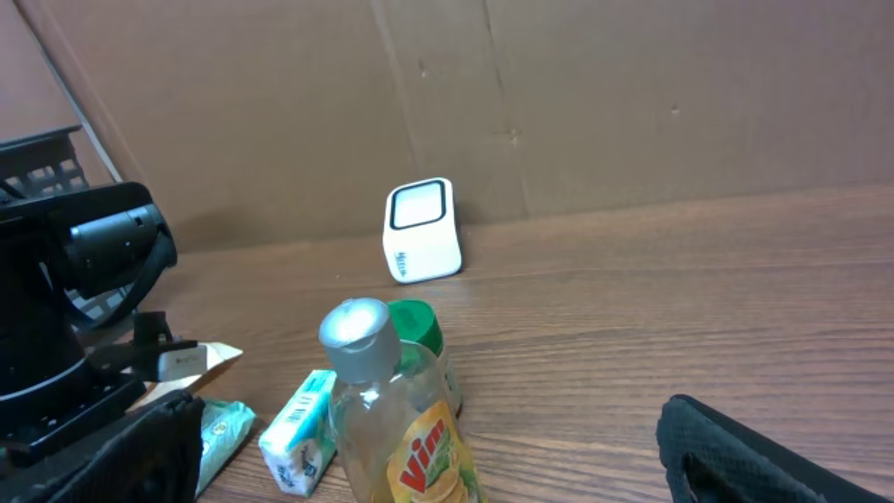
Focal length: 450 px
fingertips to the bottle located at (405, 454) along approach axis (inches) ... 2.7
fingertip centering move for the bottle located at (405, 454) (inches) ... left: 0.7, then down: 3.6
